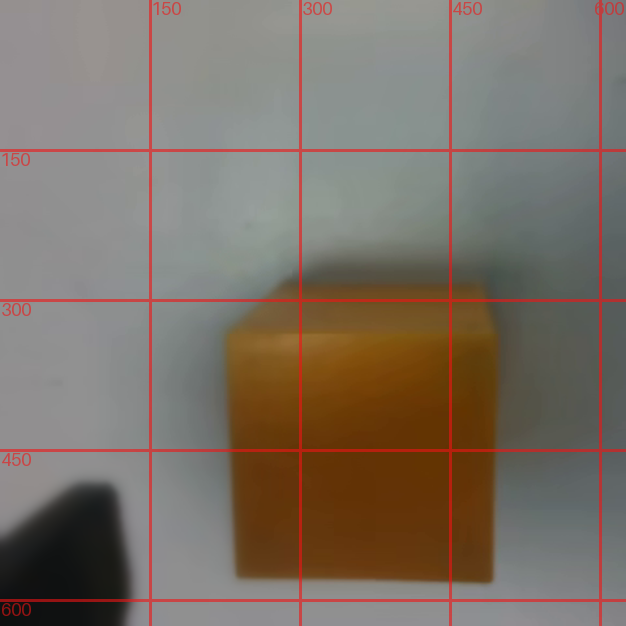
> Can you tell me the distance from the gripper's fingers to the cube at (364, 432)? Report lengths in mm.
Approximately 13 millimetres
